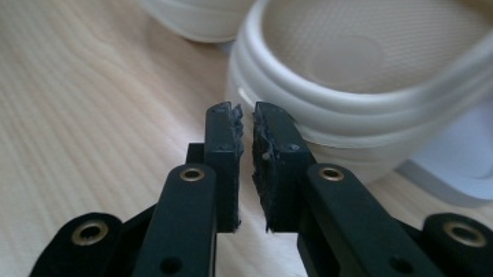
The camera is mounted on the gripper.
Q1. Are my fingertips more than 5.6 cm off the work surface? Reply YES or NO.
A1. NO.

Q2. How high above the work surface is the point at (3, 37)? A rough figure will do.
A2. 0 cm.

